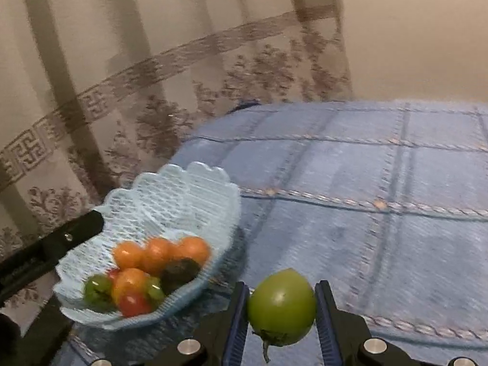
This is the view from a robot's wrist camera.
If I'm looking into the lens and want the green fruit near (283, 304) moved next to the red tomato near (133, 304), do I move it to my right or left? right
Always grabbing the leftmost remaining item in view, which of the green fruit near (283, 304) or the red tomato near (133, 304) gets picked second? the green fruit
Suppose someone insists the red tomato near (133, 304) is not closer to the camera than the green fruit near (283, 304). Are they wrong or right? right
